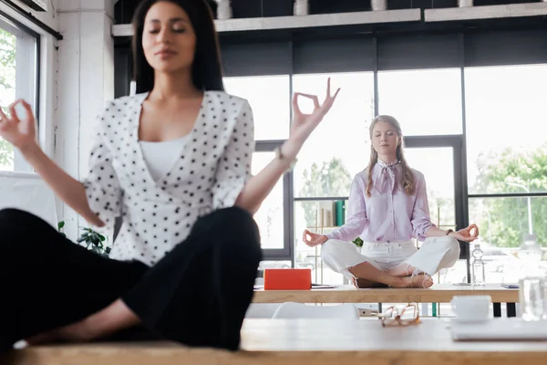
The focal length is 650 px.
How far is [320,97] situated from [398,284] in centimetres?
364

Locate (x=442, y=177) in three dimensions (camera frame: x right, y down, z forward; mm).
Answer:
(1774, -53, 6855)

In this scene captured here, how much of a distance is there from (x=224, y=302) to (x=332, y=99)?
59 cm

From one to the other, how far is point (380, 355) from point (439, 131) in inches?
229

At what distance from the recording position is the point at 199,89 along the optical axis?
5.58ft

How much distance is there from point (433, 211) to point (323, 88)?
5.91 feet

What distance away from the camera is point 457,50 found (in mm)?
6938

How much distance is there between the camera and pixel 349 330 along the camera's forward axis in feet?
5.48

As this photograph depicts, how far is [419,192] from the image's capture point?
3.91 metres

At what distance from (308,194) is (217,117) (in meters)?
5.44

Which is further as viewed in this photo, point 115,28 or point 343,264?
point 115,28

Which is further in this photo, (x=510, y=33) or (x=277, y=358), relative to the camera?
(x=510, y=33)

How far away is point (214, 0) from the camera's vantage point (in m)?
7.01

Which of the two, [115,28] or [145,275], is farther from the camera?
[115,28]

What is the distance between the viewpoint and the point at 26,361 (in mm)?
1337

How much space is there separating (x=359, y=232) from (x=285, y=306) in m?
1.39

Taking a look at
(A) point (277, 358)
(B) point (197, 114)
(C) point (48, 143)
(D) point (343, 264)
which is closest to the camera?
(A) point (277, 358)

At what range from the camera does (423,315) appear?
6.41 m

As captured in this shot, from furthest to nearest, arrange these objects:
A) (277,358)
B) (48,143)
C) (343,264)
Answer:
(48,143)
(343,264)
(277,358)

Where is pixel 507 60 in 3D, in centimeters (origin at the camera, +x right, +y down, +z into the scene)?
(246, -128, 686)

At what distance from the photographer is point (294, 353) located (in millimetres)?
1298

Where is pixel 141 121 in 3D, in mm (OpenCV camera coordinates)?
(-328, -151, 1629)

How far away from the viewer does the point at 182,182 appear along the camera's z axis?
153 centimetres
